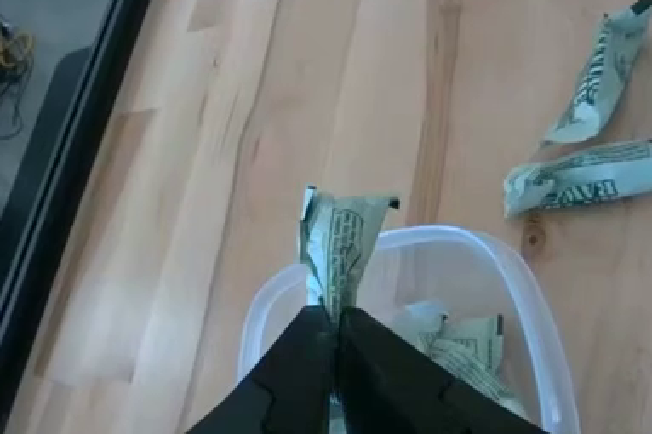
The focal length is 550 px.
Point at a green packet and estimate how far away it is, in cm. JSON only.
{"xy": [613, 171], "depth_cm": 17.0}
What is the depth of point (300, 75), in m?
0.28
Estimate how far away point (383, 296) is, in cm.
21.2
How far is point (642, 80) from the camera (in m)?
0.18
